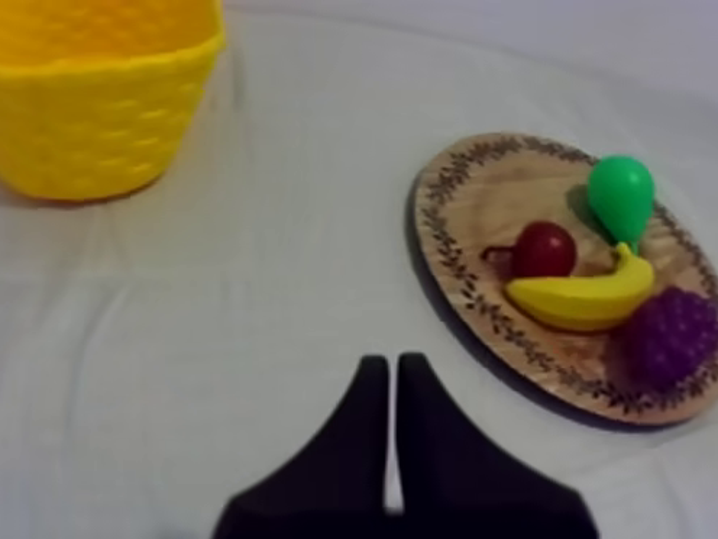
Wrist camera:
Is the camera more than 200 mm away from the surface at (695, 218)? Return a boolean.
True
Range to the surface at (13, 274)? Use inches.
12.6 in.
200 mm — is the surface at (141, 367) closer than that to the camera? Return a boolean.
False
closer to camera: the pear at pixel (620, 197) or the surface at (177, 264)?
The surface at (177, 264).
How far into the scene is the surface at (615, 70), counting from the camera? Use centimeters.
79.7 cm.
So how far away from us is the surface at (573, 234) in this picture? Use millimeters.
484 mm.
